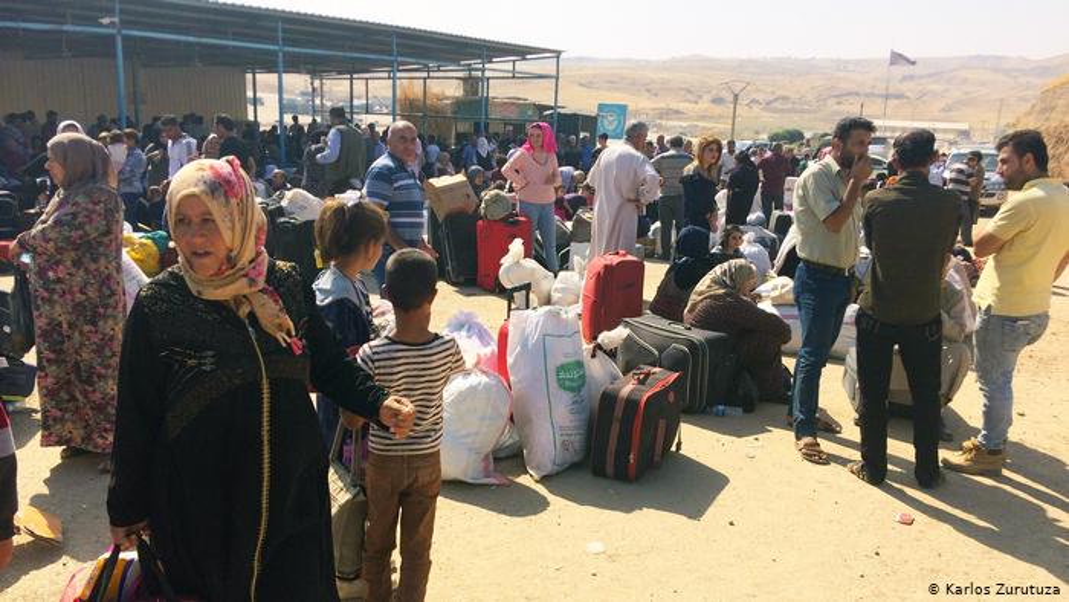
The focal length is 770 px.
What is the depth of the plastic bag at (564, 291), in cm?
683.6
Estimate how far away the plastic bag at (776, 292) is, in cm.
646.5
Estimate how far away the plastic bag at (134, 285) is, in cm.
413.3
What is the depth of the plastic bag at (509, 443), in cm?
432.4
